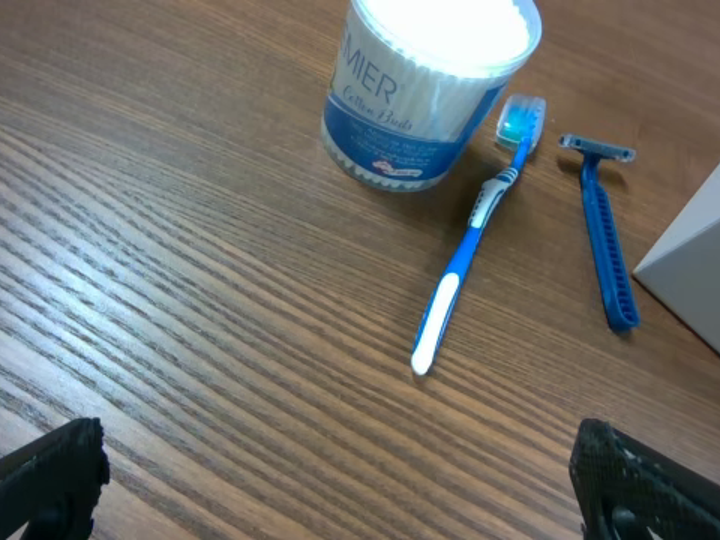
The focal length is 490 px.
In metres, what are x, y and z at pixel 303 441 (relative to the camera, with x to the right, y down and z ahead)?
(-0.021, 0.065, 0.182)

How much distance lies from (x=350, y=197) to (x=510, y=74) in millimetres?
90

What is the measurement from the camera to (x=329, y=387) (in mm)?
194

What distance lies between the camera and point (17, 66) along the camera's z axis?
0.754 feet

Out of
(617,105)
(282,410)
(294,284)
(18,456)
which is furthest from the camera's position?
(617,105)

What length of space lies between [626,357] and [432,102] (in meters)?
0.15

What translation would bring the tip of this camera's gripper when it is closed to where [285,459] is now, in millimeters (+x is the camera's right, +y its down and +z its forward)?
(-23, 36, 82)

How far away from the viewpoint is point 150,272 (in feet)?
0.65

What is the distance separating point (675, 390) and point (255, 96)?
0.838 ft

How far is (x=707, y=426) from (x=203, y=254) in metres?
0.24

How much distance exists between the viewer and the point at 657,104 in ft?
1.14

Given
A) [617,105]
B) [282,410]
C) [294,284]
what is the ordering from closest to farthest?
[282,410] < [294,284] < [617,105]

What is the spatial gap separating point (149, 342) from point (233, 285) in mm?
40

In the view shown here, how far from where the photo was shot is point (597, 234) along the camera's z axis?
0.861 feet

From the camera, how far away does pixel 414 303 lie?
222mm

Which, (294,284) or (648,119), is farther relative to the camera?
(648,119)

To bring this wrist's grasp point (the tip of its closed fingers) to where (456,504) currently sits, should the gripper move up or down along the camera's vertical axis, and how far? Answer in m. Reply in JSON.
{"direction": "down", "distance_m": 0.055}

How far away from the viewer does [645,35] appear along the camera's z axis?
1.282 feet

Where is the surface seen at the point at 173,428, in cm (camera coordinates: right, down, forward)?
(-6.8, 5.7, 17.3)

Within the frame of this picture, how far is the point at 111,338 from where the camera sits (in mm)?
182

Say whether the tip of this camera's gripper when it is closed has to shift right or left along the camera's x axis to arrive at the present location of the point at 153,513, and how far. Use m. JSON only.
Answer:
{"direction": "left", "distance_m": 0.065}

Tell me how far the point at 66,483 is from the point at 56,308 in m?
0.12

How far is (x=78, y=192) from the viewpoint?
0.21 metres

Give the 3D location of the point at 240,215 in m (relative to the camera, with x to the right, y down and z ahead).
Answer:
(-0.055, -0.025, 0.221)

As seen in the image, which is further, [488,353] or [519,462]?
[488,353]

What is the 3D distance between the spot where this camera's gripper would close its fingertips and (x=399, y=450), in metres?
0.10

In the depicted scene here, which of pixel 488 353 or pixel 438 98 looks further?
pixel 488 353
